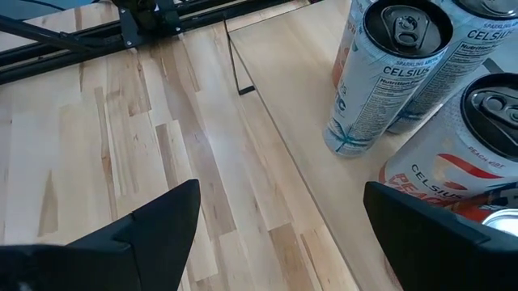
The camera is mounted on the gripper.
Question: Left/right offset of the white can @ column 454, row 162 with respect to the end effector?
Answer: 0.099 metres to the right.

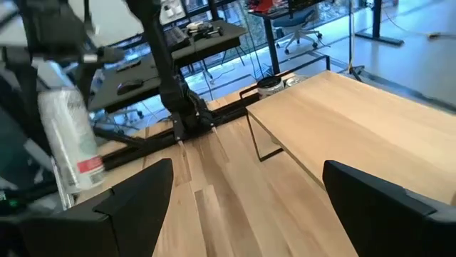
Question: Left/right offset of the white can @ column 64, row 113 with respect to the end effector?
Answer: 0.248 metres to the left.

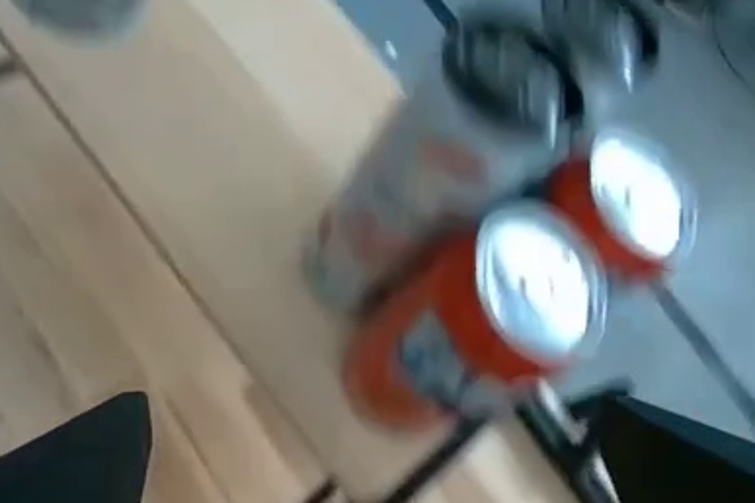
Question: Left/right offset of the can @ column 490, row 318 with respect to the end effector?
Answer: 0.042 metres to the right.

